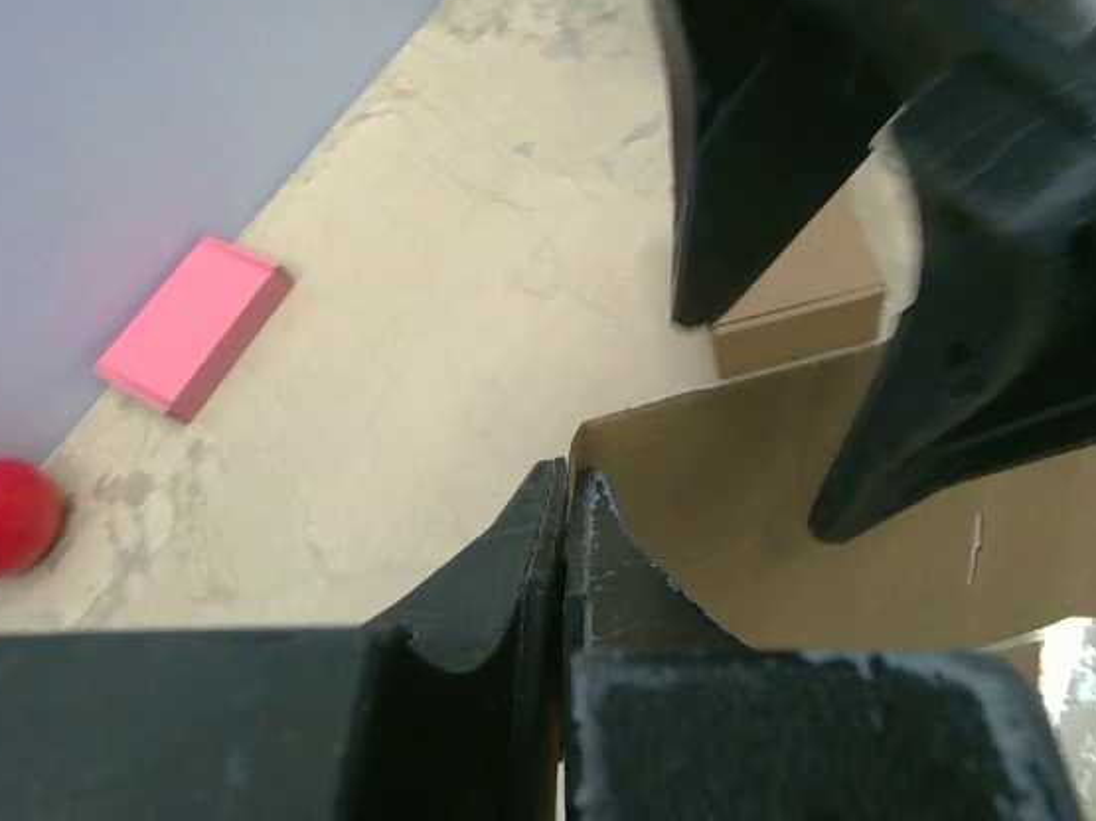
<question>If the two vertical halves of the frame changed places, would the box at (814, 306) be found to the right of the centre line?</question>
<answer>no</answer>
<question>Should someone behind the camera, looking the same way, grab the pink block at (178, 348) with their right or left hand to avoid reaching across their body?</question>
<answer>left</answer>
